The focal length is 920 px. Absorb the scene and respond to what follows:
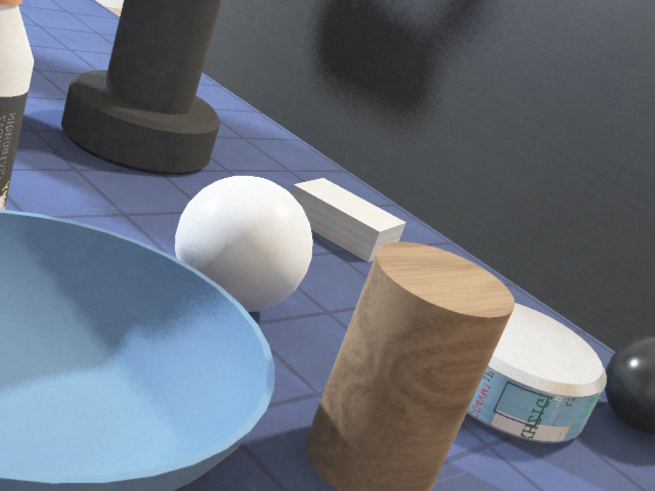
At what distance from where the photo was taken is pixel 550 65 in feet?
3.055

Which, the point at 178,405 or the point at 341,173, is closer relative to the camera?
the point at 178,405

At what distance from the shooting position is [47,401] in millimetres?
342

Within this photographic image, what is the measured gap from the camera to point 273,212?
42.5 cm

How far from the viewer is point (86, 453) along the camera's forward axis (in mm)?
323

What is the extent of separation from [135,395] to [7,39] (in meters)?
0.166

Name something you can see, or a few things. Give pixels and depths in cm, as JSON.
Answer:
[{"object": "cylinder", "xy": [406, 369], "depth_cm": 33.2}, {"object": "ball", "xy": [247, 239], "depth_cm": 41.8}, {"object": "block", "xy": [347, 218], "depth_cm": 57.0}]

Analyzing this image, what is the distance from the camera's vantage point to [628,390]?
45.9 centimetres

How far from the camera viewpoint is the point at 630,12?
2.843 feet

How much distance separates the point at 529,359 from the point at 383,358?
124 mm

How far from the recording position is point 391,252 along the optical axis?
35.2cm

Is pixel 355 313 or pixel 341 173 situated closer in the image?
pixel 355 313

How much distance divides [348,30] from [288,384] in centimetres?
78.6

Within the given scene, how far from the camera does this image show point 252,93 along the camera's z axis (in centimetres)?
126.1

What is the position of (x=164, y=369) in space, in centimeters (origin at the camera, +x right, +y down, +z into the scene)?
(-6.6, 5.0, 37.1)

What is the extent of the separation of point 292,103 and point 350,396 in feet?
2.933

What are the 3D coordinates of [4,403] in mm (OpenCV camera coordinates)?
(-116, 57, 334)
